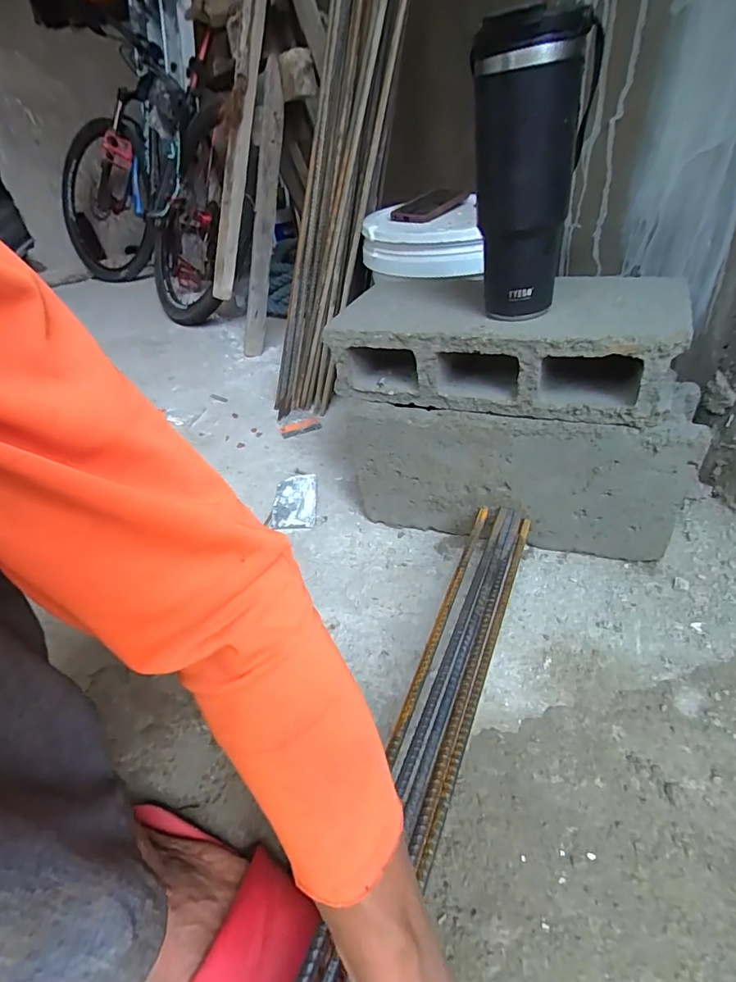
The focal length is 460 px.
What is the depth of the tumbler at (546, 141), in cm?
44.8
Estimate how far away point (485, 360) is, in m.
0.538
